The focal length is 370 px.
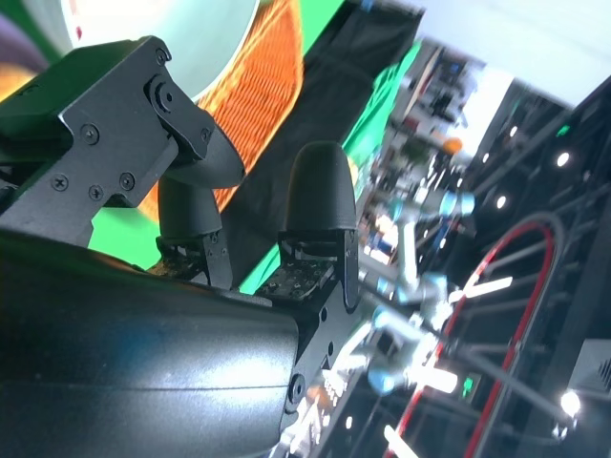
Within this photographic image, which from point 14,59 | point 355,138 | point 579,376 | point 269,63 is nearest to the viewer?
point 14,59

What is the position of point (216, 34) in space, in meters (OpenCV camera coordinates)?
(-0.090, -0.185, 0.351)

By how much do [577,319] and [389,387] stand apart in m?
2.879

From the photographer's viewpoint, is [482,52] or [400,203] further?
[482,52]

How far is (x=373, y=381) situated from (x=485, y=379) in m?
3.424

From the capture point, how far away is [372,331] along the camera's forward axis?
1.468 metres

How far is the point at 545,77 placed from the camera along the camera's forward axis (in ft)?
8.329

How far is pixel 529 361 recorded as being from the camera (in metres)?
4.010

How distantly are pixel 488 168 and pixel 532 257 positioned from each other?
1.825 m

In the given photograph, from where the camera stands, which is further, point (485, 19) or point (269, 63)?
point (485, 19)

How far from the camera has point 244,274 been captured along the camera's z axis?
93.9cm

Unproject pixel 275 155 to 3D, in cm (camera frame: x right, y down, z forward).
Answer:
(-9.7, -20.2, 102.4)

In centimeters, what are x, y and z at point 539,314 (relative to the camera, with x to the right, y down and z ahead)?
(253.2, 95.4, 405.1)

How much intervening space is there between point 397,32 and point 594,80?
80.21 inches

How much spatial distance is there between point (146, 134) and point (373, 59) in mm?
1193

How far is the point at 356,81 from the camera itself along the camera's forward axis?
1113 mm

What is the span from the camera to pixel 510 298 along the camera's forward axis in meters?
4.824

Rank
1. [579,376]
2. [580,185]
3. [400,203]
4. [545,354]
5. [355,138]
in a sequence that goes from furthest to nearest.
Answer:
[580,185] > [545,354] > [579,376] > [400,203] > [355,138]

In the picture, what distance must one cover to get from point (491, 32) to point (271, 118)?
8.375 ft

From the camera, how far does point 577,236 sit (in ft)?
13.790

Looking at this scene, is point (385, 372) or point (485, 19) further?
point (485, 19)

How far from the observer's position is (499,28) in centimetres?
239.2

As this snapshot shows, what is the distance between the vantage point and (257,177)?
1004 mm
